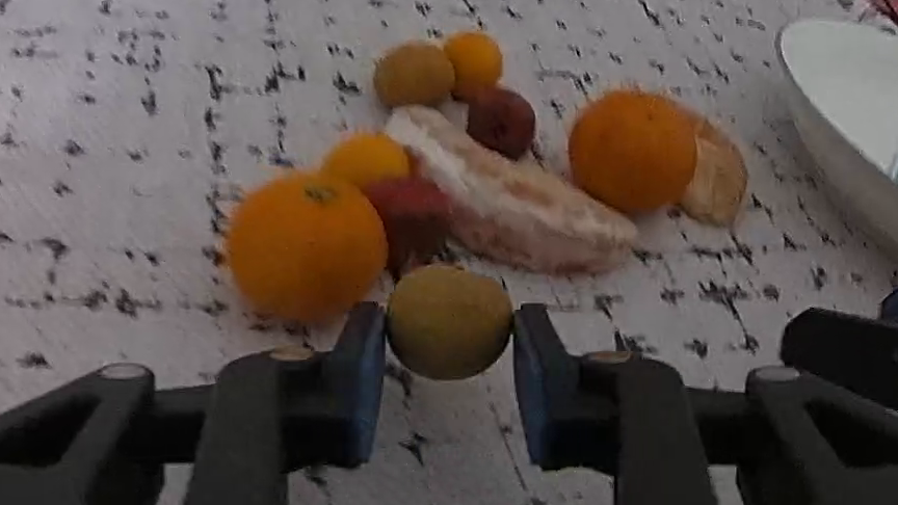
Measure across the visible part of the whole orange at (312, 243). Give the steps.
Physical size ≈ 3.8 cm
Edge pixels: (236, 282), (376, 212)
Size in pixels = sqrt((376 - 236)^2 + (282 - 212)^2) = 157 px
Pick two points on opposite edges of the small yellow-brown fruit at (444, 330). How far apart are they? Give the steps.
Physical size ≈ 2.2 cm
Edge pixels: (429, 378), (464, 270)
Size in pixels = sqrt((464 - 429)^2 + (378 - 270)^2) = 114 px
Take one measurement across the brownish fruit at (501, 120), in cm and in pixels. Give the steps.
Physical size ≈ 2.4 cm
Edge pixels: (469, 105), (534, 136)
Size in pixels = sqrt((534 - 469)^2 + (136 - 105)^2) = 72 px
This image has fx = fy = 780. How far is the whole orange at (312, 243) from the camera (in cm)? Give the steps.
Depth = focal length * physical size / size in pixels = 780 * 3.8 / 157 = 18.9 cm
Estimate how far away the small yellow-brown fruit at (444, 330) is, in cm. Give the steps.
Depth = focal length * physical size / size in pixels = 780 * 2.2 / 114 = 15.1 cm
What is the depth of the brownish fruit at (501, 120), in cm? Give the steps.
Depth = focal length * physical size / size in pixels = 780 * 2.4 / 72 = 26.0 cm
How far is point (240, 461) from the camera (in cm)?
7.3
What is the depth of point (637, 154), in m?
0.244
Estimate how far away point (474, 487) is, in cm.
15.9
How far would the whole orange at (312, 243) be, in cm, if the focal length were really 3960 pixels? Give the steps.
Depth = focal length * physical size / size in pixels = 3960 * 3.8 / 157 = 95.8 cm
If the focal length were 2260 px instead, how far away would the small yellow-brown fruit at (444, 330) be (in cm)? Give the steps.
Depth = focal length * physical size / size in pixels = 2260 * 2.2 / 114 = 43.6 cm
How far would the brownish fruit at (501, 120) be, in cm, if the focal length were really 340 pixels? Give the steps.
Depth = focal length * physical size / size in pixels = 340 * 2.4 / 72 = 11.3 cm
